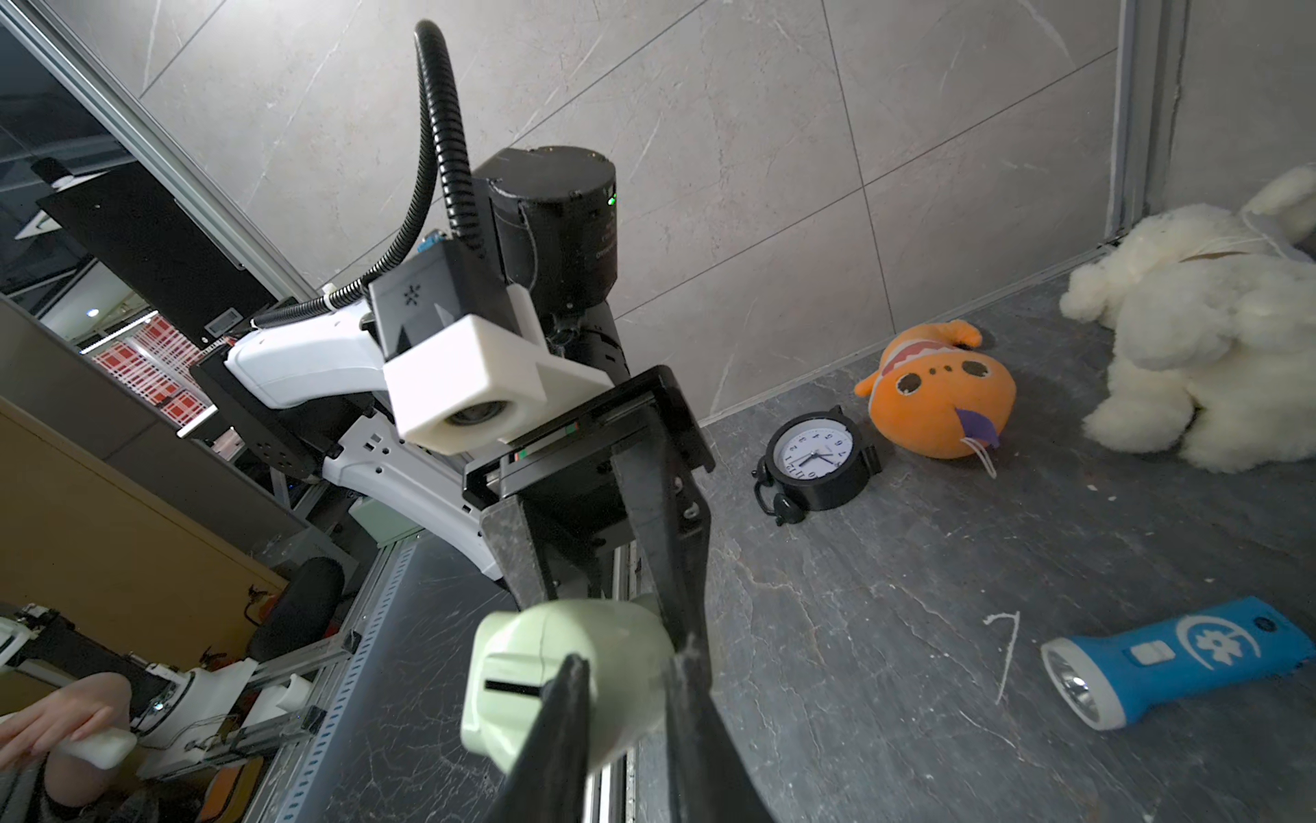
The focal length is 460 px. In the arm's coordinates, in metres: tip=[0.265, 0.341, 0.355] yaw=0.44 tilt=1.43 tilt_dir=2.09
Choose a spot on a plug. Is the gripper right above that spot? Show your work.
Plug: pixel (512, 684)
Where the gripper would land: below the picture
Gap right in the picture ≈ -0.029 m
Gap up in the picture ≈ 0.002 m
Picture right, in the arm's axes = (cos(yaw), sin(yaw)) = (cos(0.44), sin(0.44)) = (0.905, 0.426)
Picture up, in the arm's axes = (-sin(yaw), cos(yaw)) = (-0.426, 0.905)
Move = gap right · picture right + gap up · picture up = -0.029 · (0.905, 0.426) + 0.002 · (-0.426, 0.905) = (-0.027, -0.011) m
Goal = tip + move = (0.265, 0.341) + (-0.027, -0.011) = (0.238, 0.330) m
Distance to move = √((-0.027)² + (-0.011)²) = 0.029 m
Lined up (within 0.02 m)? 0.029 ≥ 0.02, so no
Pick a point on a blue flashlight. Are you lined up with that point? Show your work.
Blue flashlight: pixel (1175, 662)
Where the gripper would land: below the picture
Gap right in the picture ≈ 0.203 m
Gap up in the picture ≈ 0.096 m
Picture right, in the arm's axes = (cos(yaw), sin(yaw)) = (cos(0.44), sin(0.44)) = (0.905, 0.426)
Picture up, in the arm's axes = (-sin(yaw), cos(yaw)) = (-0.426, 0.905)
Move = gap right · picture right + gap up · picture up = 0.203 · (0.905, 0.426) + 0.096 · (-0.426, 0.905) = (0.143, 0.173) m
Goal = tip + move = (0.265, 0.341) + (0.143, 0.173) = (0.408, 0.514) m
Distance to move = √(0.143² + 0.173²) = 0.224 m
Lined up (within 0.02 m)? 0.224 ≥ 0.02, so no
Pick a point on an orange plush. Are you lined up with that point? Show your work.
Orange plush: pixel (940, 400)
Where the gripper would land: below the picture
Gap right in the picture ≈ 0.180 m
Gap up in the picture ≈ 0.298 m
Picture right, in the arm's axes = (cos(yaw), sin(yaw)) = (cos(0.44), sin(0.44)) = (0.905, 0.426)
Picture up, in the arm's axes = (-sin(yaw), cos(yaw)) = (-0.426, 0.905)
Move = gap right · picture right + gap up · picture up = 0.180 · (0.905, 0.426) + 0.298 · (-0.426, 0.905) = (0.036, 0.346) m
Goal = tip + move = (0.265, 0.341) + (0.036, 0.346) = (0.301, 0.687) m
Distance to move = √(0.036² + 0.346²) = 0.348 m
Lined up (within 0.02 m)? 0.348 ≥ 0.02, so no
